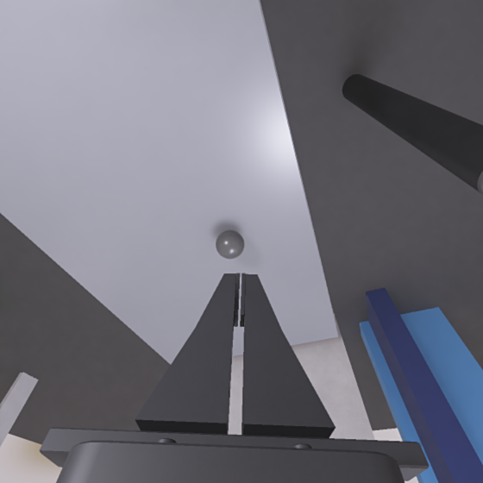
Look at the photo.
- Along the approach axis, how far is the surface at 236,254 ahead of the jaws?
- 11.4 in.
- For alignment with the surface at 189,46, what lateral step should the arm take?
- Left 2.9 in.
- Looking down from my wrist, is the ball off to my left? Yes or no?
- Yes.
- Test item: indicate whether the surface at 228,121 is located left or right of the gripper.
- Left.
